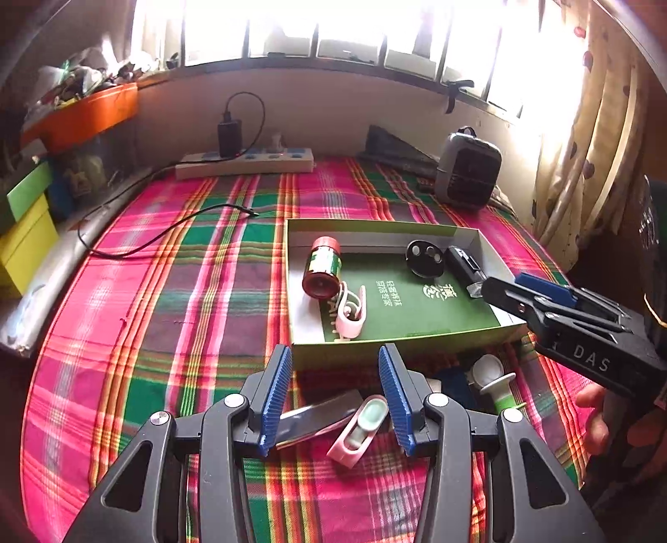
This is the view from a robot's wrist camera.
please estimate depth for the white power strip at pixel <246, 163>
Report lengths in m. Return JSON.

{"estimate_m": 0.406}

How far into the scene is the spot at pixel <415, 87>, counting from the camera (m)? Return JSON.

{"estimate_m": 0.437}

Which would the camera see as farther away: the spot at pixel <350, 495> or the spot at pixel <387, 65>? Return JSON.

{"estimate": "spot at pixel <387, 65>"}

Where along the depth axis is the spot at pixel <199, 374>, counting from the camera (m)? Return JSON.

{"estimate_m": 0.162}

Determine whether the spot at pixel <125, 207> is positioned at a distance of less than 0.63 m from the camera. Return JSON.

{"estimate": true}

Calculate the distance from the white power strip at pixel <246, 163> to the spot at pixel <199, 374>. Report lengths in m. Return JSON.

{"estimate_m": 0.365}

